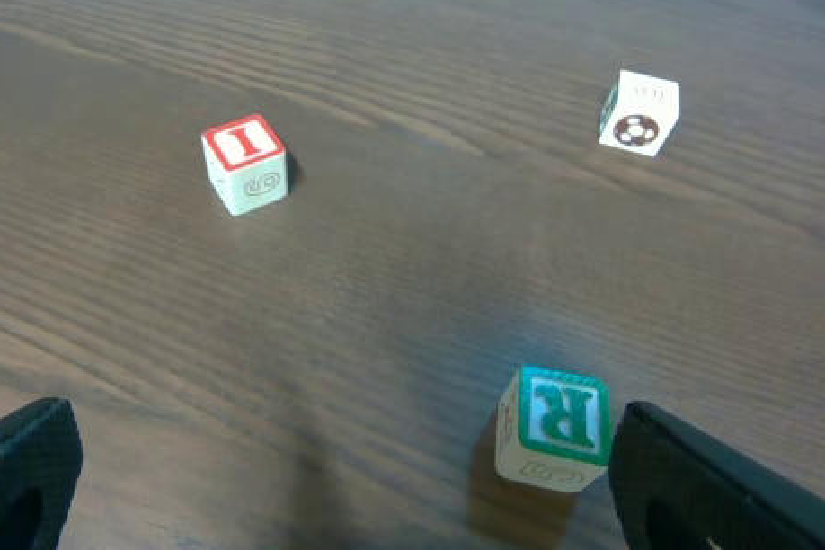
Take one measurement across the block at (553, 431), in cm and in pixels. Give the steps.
Actual span ≈ 4.0 cm
Edges: (543, 488), (564, 373)
Span in the image = sqrt((564 - 543)^2 + (488 - 373)^2) = 117 px
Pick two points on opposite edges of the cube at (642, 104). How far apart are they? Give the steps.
Actual span ≈ 4.0 cm
Edges: (631, 152), (649, 77)
Span in the image = sqrt((649 - 631)^2 + (152 - 77)^2) = 77 px
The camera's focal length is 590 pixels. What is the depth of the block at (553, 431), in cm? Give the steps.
Depth = focal length * actual span / span in the image = 590 * 4.0 / 117 = 20.2 cm
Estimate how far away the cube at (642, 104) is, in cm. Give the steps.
Depth = focal length * actual span / span in the image = 590 * 4.0 / 77 = 30.6 cm
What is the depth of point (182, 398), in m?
0.221
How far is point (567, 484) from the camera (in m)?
0.196
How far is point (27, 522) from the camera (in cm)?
8.3
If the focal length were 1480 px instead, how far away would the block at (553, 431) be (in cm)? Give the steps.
Depth = focal length * actual span / span in the image = 1480 * 4.0 / 117 = 50.6 cm
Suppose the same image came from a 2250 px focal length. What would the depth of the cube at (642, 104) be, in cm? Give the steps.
Depth = focal length * actual span / span in the image = 2250 * 4.0 / 77 = 116.9 cm
